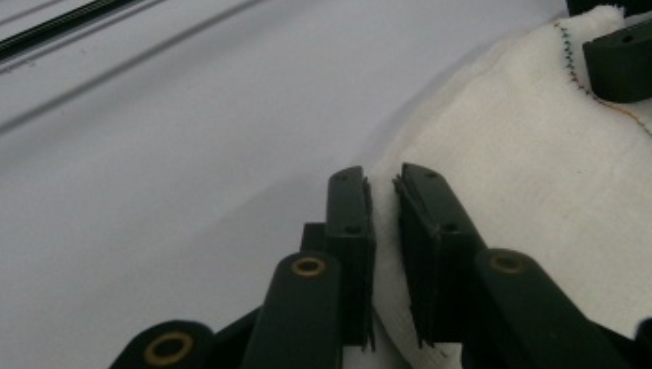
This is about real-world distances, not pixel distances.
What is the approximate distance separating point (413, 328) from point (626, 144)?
73 mm

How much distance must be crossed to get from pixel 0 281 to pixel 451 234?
0.107 meters

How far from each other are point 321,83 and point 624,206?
3.66 inches

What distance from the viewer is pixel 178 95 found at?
13.0 centimetres

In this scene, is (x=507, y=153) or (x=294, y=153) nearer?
(x=507, y=153)

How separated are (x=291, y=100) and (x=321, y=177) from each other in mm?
29

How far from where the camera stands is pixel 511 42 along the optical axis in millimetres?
128

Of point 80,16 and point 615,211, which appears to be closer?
point 615,211

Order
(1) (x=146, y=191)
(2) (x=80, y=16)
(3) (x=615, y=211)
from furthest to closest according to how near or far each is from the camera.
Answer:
(2) (x=80, y=16)
(1) (x=146, y=191)
(3) (x=615, y=211)

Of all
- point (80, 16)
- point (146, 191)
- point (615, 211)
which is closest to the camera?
point (615, 211)

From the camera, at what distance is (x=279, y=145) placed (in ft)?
0.412

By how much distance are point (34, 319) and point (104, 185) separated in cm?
3.6

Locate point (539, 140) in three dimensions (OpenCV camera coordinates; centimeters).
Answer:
(5.4, -1.1, 10.1)

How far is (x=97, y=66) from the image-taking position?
0.132 metres

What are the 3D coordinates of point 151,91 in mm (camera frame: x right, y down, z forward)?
(-55, -29, 130)

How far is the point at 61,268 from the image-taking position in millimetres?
105

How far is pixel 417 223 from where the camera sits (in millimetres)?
79

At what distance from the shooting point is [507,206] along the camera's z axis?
94mm

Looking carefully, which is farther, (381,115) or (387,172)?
(381,115)

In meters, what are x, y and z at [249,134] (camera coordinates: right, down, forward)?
(-0.023, -0.015, 0.126)

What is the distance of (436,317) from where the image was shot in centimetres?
7.2

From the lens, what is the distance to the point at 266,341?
5.3 cm

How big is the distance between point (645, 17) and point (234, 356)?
190mm
